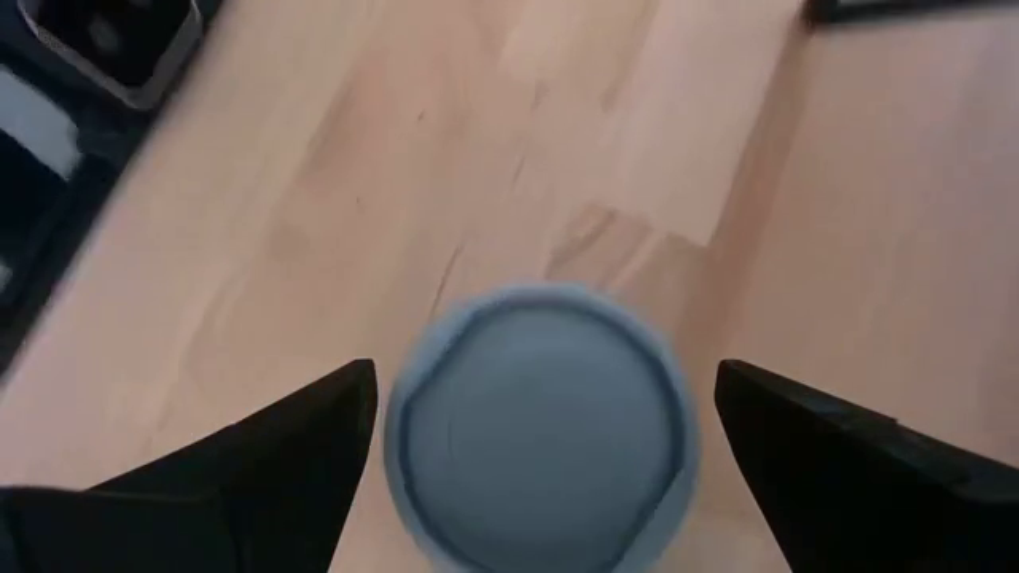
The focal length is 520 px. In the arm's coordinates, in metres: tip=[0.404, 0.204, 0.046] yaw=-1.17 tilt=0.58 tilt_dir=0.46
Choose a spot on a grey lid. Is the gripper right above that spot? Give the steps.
Grey lid: pixel (543, 428)
Where the gripper would land: (555, 378)
Offset right in the image ≈ -0.002 m
Offset up in the image ≈ -0.011 m
Image right, in the arm's axes = (cos(yaw), sin(yaw)) = (cos(-1.17), sin(-1.17)) = (0.390, -0.921)
Image up, in the arm's axes = (-sin(yaw), cos(yaw)) = (0.921, 0.390)
Move = offset right × image right + offset up × image up = -0.002 × (0.390, -0.921) + (-0.011) × (0.921, 0.390) = (-0.011, -0.002) m
New position = tip + move = (0.404, 0.204) + (-0.011, -0.002) = (0.393, 0.202) m
Distance to move = √((-0.011)² + (-0.002)²) = 0.011 m
Lined up (within 0.02 m)? 0.011 < 0.02, so yes
